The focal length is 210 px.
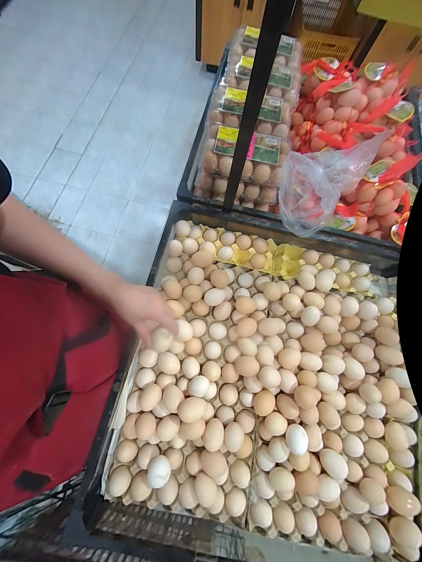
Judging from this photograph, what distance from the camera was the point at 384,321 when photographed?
22.14 inches

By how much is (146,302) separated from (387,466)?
2.096 ft

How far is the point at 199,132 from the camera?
0.606m

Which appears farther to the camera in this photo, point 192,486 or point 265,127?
point 265,127

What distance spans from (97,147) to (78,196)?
41.4cm

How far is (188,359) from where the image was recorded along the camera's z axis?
50.9cm

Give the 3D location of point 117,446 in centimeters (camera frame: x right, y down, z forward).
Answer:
(-20.1, 35.7, 45.7)

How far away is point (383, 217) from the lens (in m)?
0.586

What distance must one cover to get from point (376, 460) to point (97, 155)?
6.797 ft

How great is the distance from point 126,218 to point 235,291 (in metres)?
1.185

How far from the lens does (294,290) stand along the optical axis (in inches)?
22.46

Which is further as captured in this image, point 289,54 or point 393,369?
point 289,54

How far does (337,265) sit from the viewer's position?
59.7 centimetres

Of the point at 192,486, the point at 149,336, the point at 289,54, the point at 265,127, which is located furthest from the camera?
the point at 289,54

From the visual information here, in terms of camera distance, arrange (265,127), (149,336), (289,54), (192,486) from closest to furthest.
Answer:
(149,336)
(192,486)
(265,127)
(289,54)

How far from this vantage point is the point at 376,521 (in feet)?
1.453

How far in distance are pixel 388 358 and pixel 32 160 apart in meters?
2.241

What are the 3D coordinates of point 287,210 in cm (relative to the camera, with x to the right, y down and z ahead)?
(19.0, -17.4, 52.6)

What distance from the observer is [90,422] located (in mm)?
362

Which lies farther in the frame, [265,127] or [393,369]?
[265,127]

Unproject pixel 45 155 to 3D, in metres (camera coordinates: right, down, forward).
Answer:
(-1.197, -0.903, 1.530)

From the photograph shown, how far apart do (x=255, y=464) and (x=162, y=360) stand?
0.303 m

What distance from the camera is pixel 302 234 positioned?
55.1 cm
